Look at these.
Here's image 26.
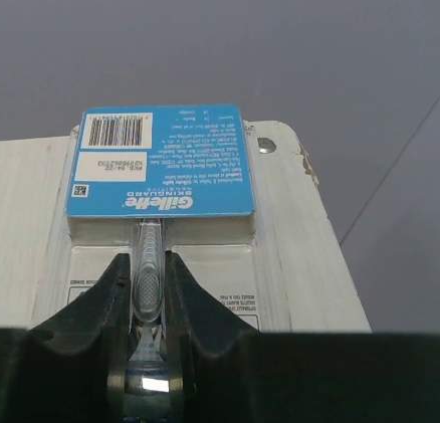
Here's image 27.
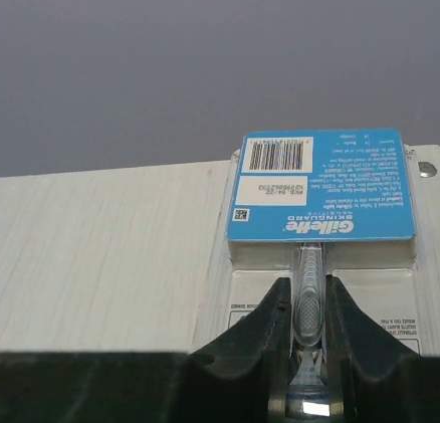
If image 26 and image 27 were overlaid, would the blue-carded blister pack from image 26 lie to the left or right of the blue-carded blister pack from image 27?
left

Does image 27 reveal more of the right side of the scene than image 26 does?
no

